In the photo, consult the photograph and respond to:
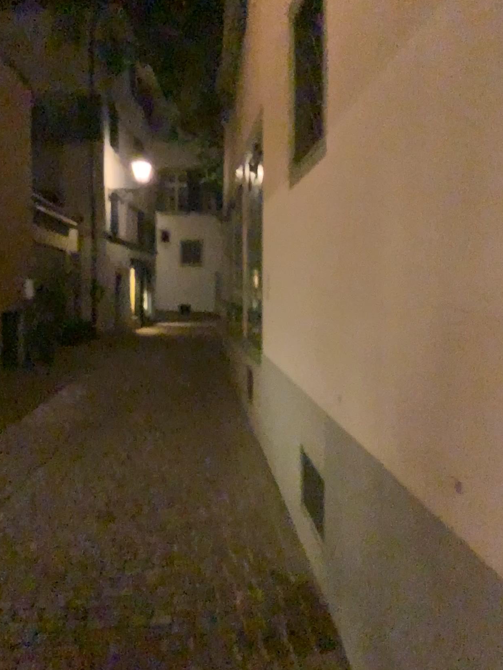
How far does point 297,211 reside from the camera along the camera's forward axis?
3.99 meters

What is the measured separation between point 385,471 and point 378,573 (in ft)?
1.15

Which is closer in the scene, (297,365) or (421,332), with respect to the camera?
(421,332)

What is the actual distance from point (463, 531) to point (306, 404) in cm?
202

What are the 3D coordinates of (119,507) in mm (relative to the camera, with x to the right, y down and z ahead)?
(-891, 1161, 4403)

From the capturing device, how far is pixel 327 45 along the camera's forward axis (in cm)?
283

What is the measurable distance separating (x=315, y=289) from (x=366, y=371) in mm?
976

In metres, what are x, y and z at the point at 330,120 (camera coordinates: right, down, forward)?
(0.35, -0.95, 2.86)

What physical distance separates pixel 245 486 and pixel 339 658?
226 cm

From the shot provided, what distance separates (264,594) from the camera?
3125 mm

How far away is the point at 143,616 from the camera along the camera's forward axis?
2956 millimetres

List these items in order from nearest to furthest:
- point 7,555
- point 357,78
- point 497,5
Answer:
point 497,5
point 357,78
point 7,555

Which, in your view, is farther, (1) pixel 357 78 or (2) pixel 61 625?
(2) pixel 61 625

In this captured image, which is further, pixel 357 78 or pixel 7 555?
pixel 7 555

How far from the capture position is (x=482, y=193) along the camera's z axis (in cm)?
139

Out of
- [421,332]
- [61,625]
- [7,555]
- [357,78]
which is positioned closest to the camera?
[421,332]

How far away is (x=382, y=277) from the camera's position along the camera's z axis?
85.1 inches

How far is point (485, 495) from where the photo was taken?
1.38 meters

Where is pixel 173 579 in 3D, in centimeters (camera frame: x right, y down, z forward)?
(-39, 124, 332)

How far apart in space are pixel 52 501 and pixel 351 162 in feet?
10.7

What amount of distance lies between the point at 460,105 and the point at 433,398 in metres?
0.72

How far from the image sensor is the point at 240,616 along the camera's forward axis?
9.64ft

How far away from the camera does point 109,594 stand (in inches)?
124
